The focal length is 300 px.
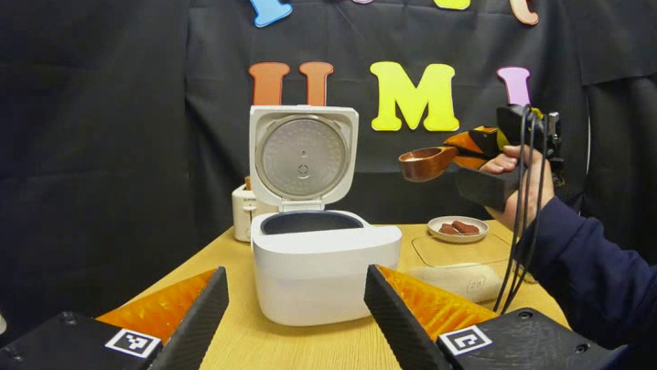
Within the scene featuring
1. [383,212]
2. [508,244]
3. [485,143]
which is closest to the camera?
[485,143]

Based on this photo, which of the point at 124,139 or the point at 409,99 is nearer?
the point at 124,139

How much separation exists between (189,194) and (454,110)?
44.29 inches

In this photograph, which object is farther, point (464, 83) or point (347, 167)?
point (464, 83)

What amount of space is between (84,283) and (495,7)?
2001 mm

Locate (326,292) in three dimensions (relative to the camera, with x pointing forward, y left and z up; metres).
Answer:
(0.397, 0.001, -0.178)

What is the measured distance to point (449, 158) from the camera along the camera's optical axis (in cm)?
47.3

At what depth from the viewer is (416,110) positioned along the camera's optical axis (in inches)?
41.74

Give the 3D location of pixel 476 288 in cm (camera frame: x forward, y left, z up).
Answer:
(46.2, -27.4, -22.7)

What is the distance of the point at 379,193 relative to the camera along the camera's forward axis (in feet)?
3.583

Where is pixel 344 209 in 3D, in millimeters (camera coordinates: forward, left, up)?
(1098, -61, -105)

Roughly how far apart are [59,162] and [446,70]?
140.1cm

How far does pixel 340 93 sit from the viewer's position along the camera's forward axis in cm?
106.3

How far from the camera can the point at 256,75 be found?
3.381 ft

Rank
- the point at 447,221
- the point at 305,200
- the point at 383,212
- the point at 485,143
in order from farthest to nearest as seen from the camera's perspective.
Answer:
the point at 383,212 → the point at 447,221 → the point at 305,200 → the point at 485,143

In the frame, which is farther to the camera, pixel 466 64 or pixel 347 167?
pixel 466 64

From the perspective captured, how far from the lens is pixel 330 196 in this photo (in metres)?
0.666

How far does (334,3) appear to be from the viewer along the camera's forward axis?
3.224ft

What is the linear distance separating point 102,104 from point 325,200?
73.0 centimetres

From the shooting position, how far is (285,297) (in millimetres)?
387

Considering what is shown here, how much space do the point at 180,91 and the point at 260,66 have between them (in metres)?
0.333

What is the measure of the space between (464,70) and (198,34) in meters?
1.113

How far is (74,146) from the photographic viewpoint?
1.929 ft
